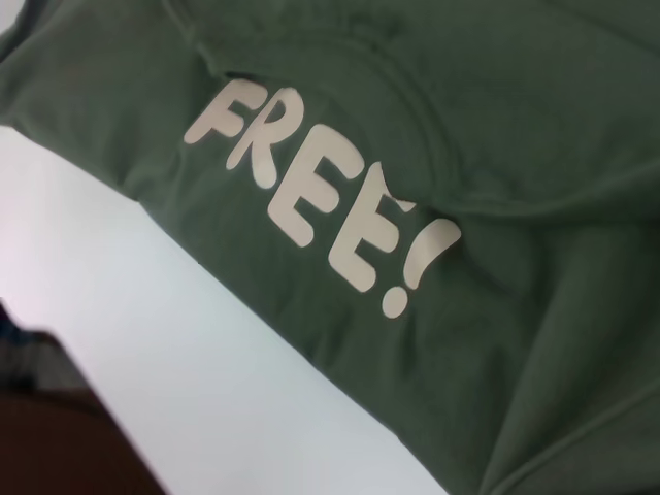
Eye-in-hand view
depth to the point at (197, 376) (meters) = 0.338
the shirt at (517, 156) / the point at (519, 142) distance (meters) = 0.006
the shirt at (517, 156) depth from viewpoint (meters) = 0.254
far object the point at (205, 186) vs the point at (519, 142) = point at (205, 186)
